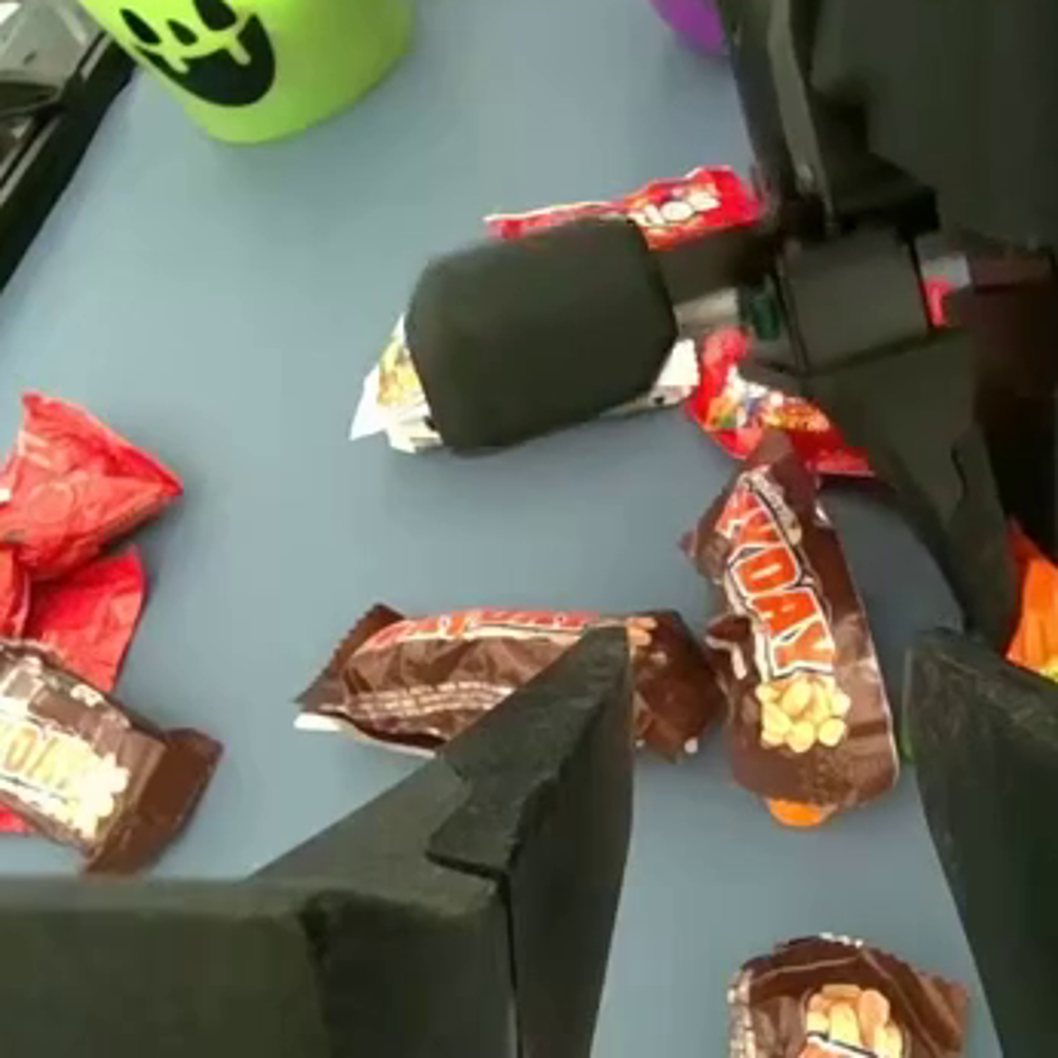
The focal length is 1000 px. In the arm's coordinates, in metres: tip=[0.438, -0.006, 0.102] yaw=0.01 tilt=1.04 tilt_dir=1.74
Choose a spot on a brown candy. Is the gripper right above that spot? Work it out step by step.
Brown candy: at (827, 998)
Going straight down, the gripper lands at: (877, 942)
Offset right in the image ≈ -0.007 m
Offset up in the image ≈ -0.014 m
Image right, in the arm's axes = (cos(yaw), sin(yaw)) = (cos(0.01), sin(0.01)) = (1.000, 0.010)
Image up, in the arm's axes = (-sin(yaw), cos(yaw)) = (-0.010, 1.000)
Move = offset right · image right + offset up · image up = -0.007 · (1.000, 0.010) + (-0.014) · (-0.010, 1.000) = (-0.007, -0.014) m
Goal = tip + move = (0.438, -0.006) + (-0.007, -0.014) = (0.431, -0.020) m
Length of the move = √((-0.007)² + (-0.014)²) = 0.016 m
Lined up (within 0.02 m)? 0.016 < 0.02, so yes
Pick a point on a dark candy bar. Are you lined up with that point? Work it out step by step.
Dark candy bar: at (811, 750)
Going straight down, the gripper lands at: (877, 942)
Offset right in the image ≈ -0.006 m
Offset up in the image ≈ 0.029 m
Image right, in the arm's axes = (cos(yaw), sin(yaw)) = (cos(0.01), sin(0.01)) = (1.000, 0.010)
Image up, in the arm's axes = (-sin(yaw), cos(yaw)) = (-0.010, 1.000)
Move = offset right · image right + offset up · image up = -0.006 · (1.000, 0.010) + 0.029 · (-0.010, 1.000) = (-0.006, 0.029) m
Goal = tip + move = (0.438, -0.006) + (-0.006, 0.029) = (0.432, 0.023) m
Length of the move = √((-0.006)² + 0.029²) = 0.030 m
Lined up (within 0.02 m)? 0.030 ≥ 0.02, so no
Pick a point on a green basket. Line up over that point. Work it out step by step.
Green basket: at (267, 35)
Going straight down, the gripper lands at: (877, 942)
Offset right in the image ≈ -0.192 m
Offset up in the image ≈ 0.335 m
Image right, in the arm's axes = (cos(yaw), sin(yaw)) = (cos(0.01), sin(0.01)) = (1.000, 0.010)
Image up, in the arm's axes = (-sin(yaw), cos(yaw)) = (-0.010, 1.000)
Move = offset right · image right + offset up · image up = -0.192 · (1.000, 0.010) + 0.335 · (-0.010, 1.000) = (-0.195, 0.333) m
Goal = tip + move = (0.438, -0.006) + (-0.195, 0.333) = (0.243, 0.327) m
Length of the move = √((-0.195)² + 0.333²) = 0.386 m
Lined up already (within 0.02 m)? 0.386 ≥ 0.02, so no
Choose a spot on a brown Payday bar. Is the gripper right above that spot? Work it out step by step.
Brown Payday bar: at (32, 741)
Going straight down, the gripper lands at: (877, 942)
Offset right in the image ≈ -0.203 m
Offset up in the image ≈ 0.056 m
Image right, in the arm's axes = (cos(yaw), sin(yaw)) = (cos(0.01), sin(0.01)) = (1.000, 0.010)
Image up, in the arm's axes = (-sin(yaw), cos(yaw)) = (-0.010, 1.000)
Move = offset right · image right + offset up · image up = -0.203 · (1.000, 0.010) + 0.056 · (-0.010, 1.000) = (-0.204, 0.054) m
Goal = tip + move = (0.438, -0.006) + (-0.204, 0.054) = (0.234, 0.048) m
Length of the move = √((-0.204)² + 0.054²) = 0.211 m
Lined up (within 0.02 m)? 0.211 ≥ 0.02, so no
